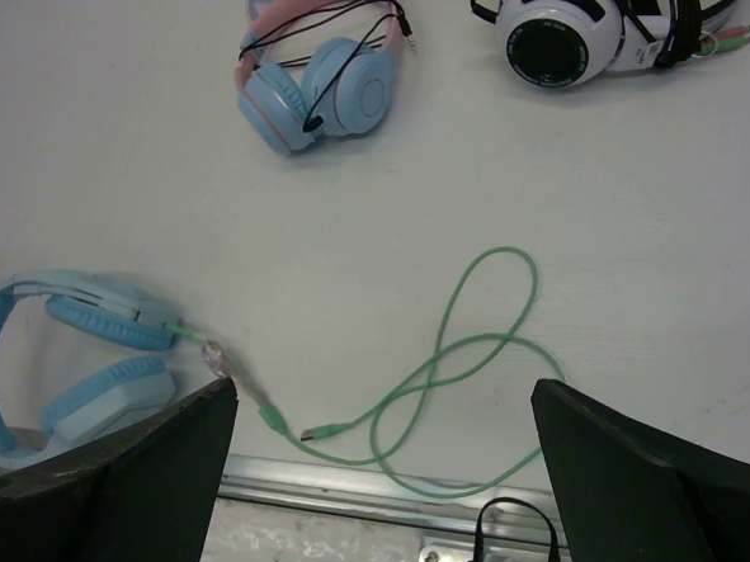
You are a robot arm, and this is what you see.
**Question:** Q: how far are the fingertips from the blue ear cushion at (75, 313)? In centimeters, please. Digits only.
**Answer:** 39.9

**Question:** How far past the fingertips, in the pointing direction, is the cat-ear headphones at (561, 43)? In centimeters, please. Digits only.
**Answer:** 31.6

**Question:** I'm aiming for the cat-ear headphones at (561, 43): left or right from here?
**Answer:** right

